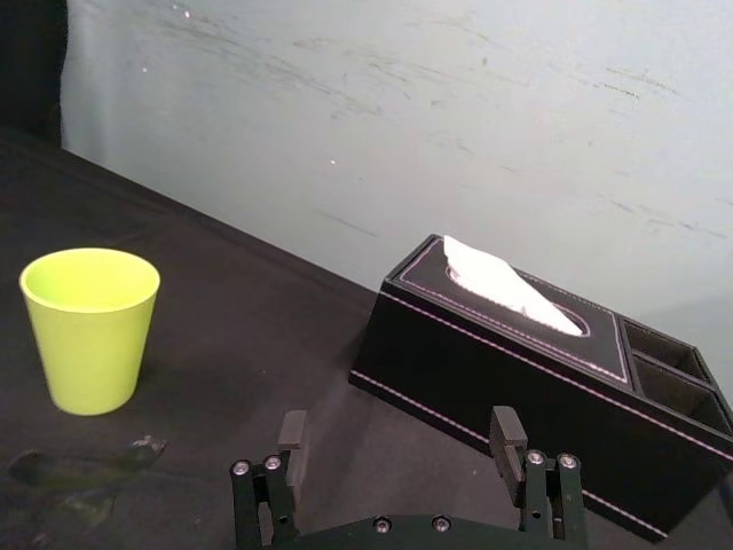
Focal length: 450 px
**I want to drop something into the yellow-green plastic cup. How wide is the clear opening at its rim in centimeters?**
roughly 6.0 centimeters

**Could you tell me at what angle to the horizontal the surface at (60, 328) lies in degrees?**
roughly 84 degrees

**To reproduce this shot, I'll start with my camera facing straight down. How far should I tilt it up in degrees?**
roughly 63 degrees

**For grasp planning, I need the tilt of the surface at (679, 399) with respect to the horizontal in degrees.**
roughly 88 degrees

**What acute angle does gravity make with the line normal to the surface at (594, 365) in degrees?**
roughly 1 degree

